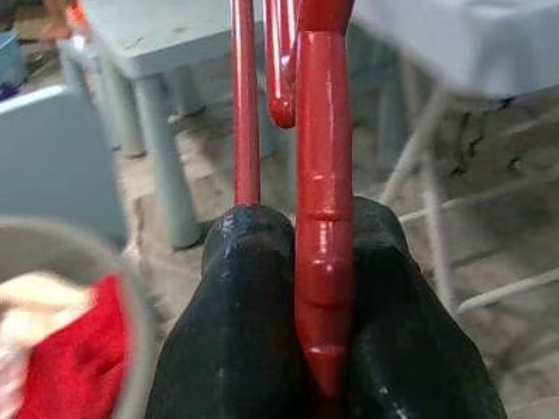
**Question:** The spot at pixel (517, 288) — depth in m? Reply in plain English.
**Answer:** That's 0.975 meters.

**Question:** How far off is the spot at pixel (280, 311) from whoever took this picture in m? Reply in plain English.
**Answer:** Close to 0.064 meters.

**Question:** What's the distance to the spot at pixel (55, 242) from the camera position in m? Reply in plain English.
**Answer:** It's roughly 0.443 meters from the lens.

